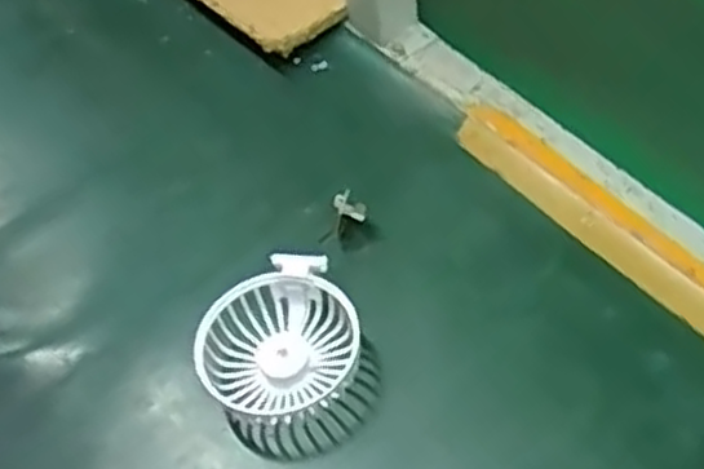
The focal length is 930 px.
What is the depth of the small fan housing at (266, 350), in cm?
53.1
